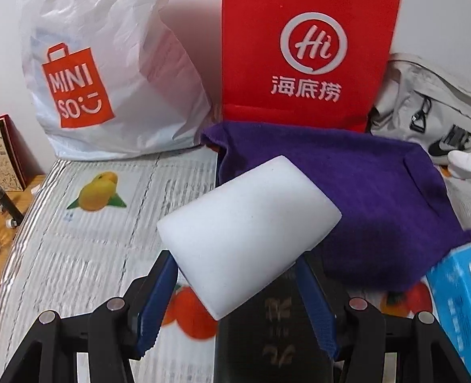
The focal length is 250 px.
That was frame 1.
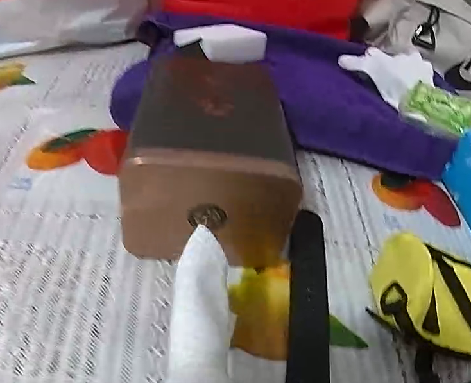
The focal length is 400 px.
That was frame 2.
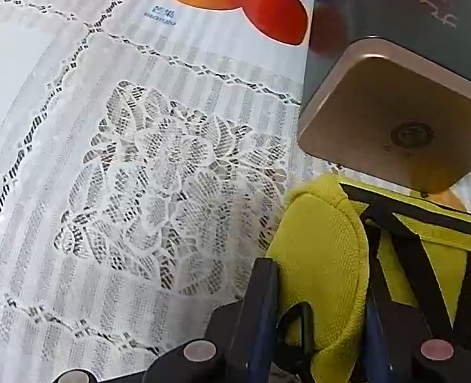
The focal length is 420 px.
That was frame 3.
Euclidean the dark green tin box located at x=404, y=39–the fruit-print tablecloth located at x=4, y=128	0.15m
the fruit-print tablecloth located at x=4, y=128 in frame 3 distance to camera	0.14m
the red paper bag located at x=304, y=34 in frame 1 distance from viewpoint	0.25m
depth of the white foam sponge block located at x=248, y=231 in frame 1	0.11m
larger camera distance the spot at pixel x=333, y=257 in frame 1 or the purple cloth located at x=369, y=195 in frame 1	the purple cloth located at x=369, y=195 in frame 1
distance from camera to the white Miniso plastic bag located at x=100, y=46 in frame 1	0.18m
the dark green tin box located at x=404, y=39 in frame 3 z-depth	0.14m
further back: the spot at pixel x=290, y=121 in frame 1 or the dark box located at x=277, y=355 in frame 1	the spot at pixel x=290, y=121 in frame 1
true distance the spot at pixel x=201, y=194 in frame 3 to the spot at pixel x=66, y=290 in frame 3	0.06m
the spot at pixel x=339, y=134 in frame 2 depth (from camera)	0.29m
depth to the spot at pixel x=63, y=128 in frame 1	0.25m
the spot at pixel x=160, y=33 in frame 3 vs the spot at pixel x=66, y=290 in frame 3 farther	the spot at pixel x=160, y=33 in frame 3
